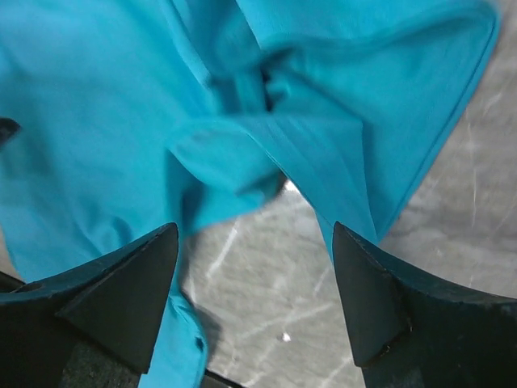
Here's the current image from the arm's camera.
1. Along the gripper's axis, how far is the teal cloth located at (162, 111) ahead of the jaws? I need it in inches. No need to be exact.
5 inches
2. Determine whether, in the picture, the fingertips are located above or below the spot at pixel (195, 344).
above
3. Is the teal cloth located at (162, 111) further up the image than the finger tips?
yes
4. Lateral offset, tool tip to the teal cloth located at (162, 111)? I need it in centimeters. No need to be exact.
left: 7 centimeters
